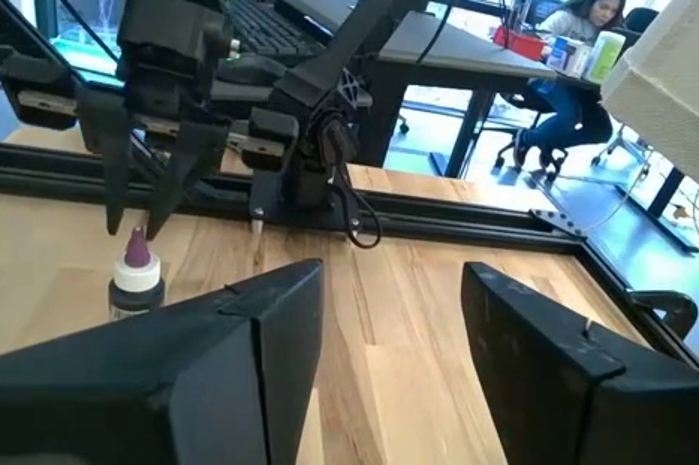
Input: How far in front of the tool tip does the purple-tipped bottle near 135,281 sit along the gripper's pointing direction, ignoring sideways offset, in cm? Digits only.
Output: 16.6
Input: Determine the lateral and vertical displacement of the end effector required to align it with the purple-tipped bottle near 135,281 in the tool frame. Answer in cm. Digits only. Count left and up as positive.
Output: [14.6, -9.9]
